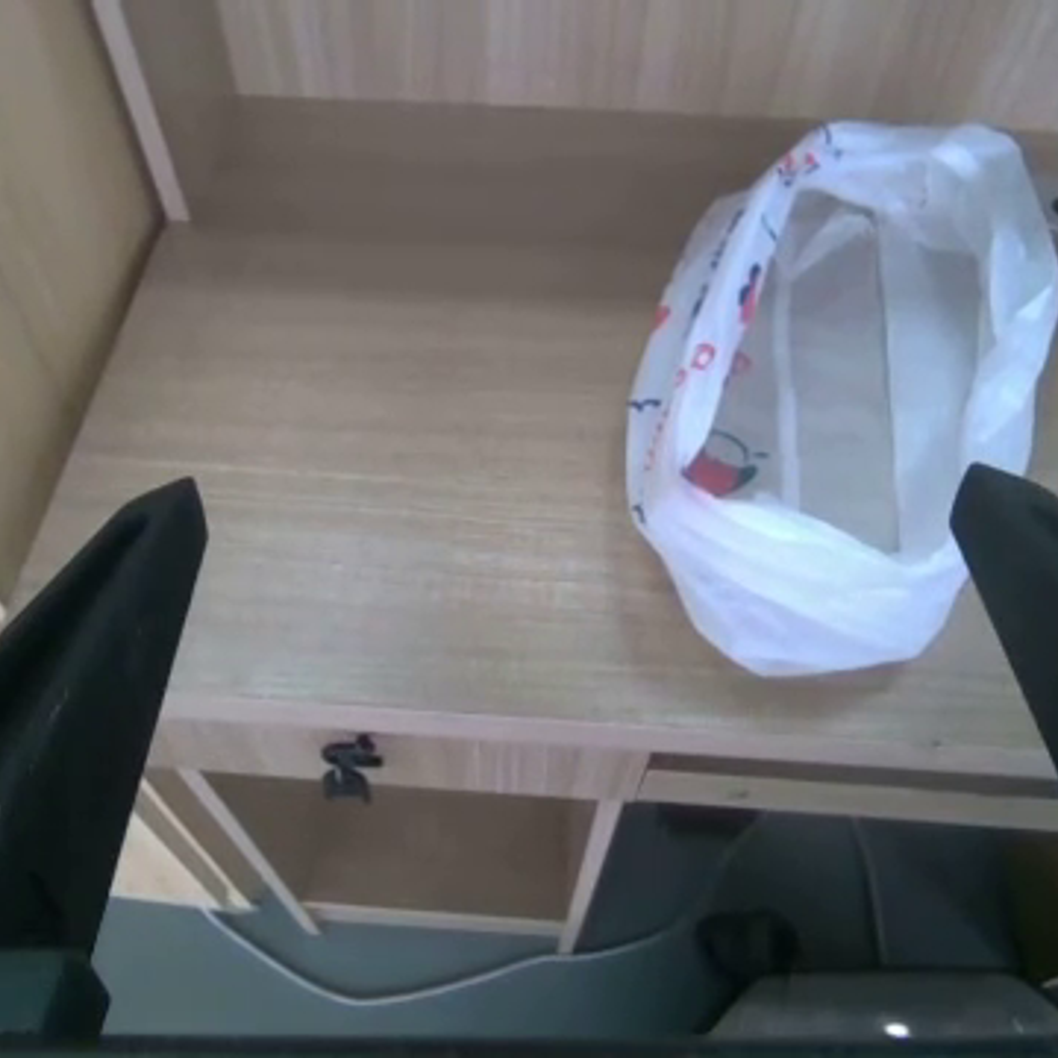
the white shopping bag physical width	18.4 centimetres
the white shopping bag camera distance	53.2 centimetres
